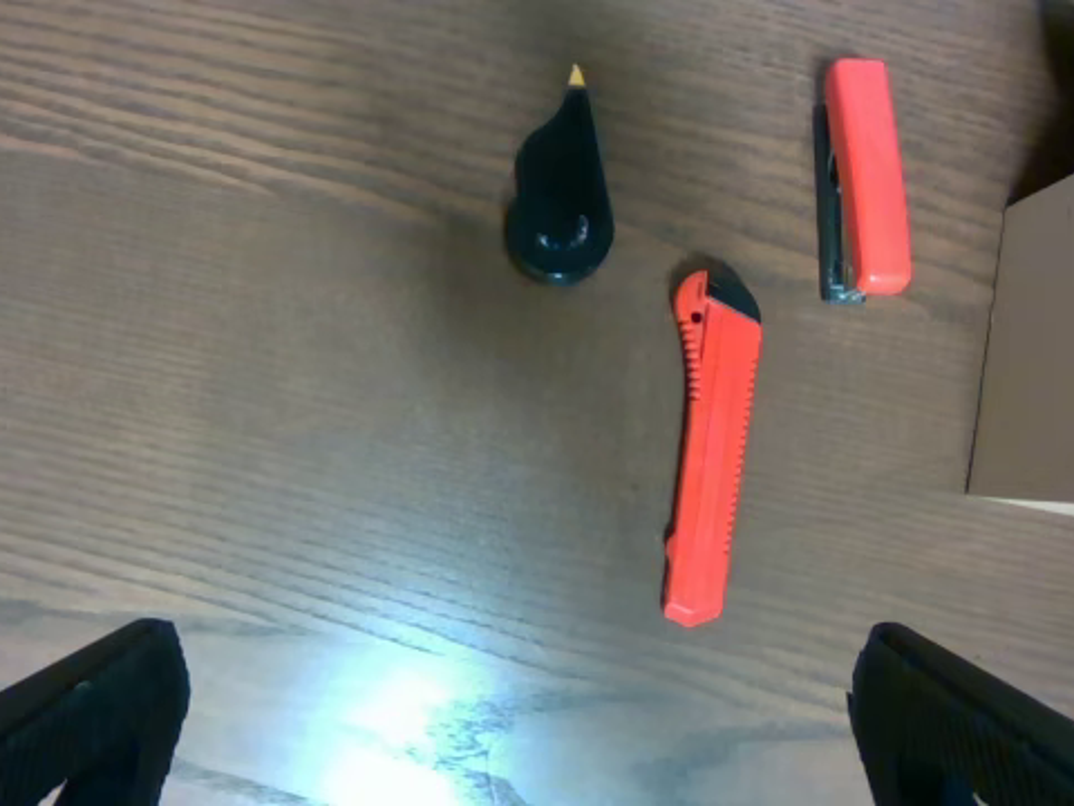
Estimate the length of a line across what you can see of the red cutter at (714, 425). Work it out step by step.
Actual size ≈ 14.9 cm
Opposite edges: (708, 619), (719, 266)
Size in pixels = √((719 − 708)² + (619 − 266)²) = 353 px
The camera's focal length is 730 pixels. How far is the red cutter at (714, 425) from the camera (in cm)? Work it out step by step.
Distance = focal length × actual size ÷ size in pixels = 730 × 14.9 ÷ 353 = 30.8 cm
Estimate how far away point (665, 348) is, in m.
0.32
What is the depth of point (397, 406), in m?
0.31
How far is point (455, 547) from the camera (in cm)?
31.0
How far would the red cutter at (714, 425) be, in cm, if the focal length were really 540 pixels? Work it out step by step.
Distance = focal length × actual size ÷ size in pixels = 540 × 14.9 ÷ 353 = 22.8 cm
